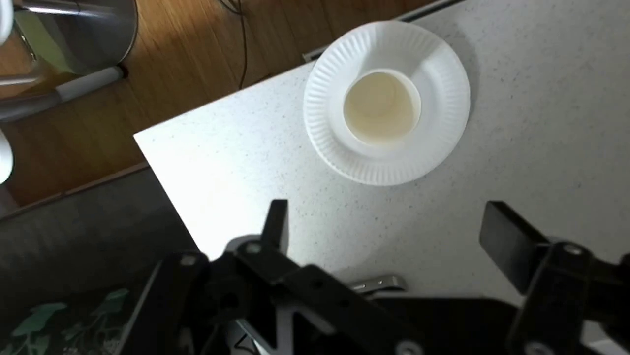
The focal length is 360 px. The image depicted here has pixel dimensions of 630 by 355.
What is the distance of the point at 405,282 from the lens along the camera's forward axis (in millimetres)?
622

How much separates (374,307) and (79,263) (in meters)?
1.285

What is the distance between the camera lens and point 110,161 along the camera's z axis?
153.0 centimetres

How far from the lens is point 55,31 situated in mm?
1365

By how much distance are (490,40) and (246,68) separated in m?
1.037

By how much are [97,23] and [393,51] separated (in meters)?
1.322

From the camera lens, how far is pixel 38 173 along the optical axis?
61.67 inches

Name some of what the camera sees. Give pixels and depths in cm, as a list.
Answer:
- white plate [446,106]: 49.8 cm

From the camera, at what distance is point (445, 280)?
2.025 ft

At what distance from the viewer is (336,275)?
62.4cm

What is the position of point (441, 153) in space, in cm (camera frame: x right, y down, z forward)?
(17.9, -3.7, 52.5)

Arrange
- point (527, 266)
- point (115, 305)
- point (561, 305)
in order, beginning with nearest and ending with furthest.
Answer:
point (561, 305) → point (527, 266) → point (115, 305)

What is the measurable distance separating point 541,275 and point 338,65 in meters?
0.429

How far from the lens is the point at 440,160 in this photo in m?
0.529

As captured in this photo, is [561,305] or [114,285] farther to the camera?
[114,285]

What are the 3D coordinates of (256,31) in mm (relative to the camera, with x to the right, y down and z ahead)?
(-221, -531, 1300)

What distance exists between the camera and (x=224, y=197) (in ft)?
1.895
